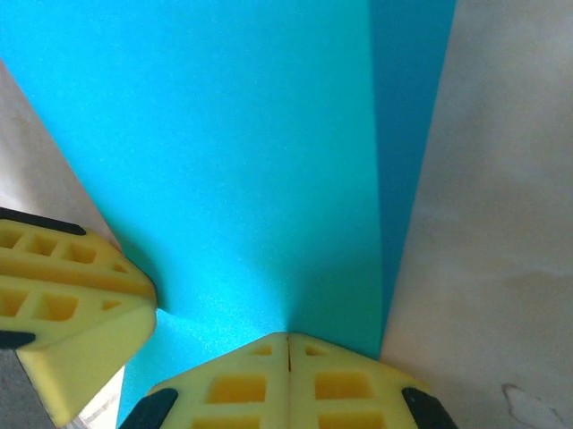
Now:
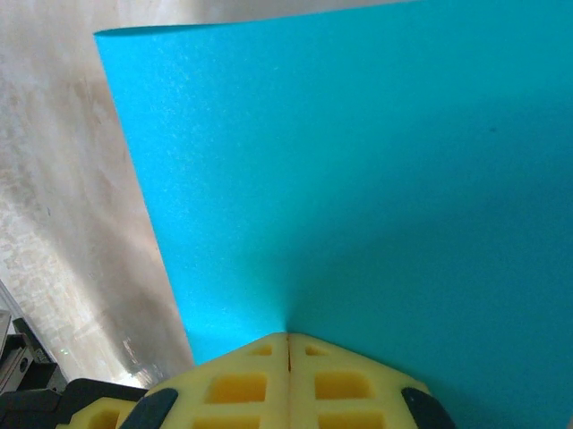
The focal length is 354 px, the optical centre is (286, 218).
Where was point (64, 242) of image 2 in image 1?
out of view
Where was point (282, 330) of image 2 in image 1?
moved
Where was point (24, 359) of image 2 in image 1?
out of view
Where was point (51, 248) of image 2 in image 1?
out of view
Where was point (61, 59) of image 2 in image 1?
out of view
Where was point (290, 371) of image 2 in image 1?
on the gripper
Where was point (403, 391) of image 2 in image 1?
on the gripper
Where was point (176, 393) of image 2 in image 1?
on the gripper
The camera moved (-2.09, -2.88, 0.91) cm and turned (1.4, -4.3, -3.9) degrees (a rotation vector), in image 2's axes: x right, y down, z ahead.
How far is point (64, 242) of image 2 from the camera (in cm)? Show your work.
In image 1: out of view, so can't triangulate
Estimated depth ≈ 21.4 cm
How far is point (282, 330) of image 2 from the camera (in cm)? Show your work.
In image 1: it moved, so can't triangulate
Estimated depth ≈ 9.2 cm
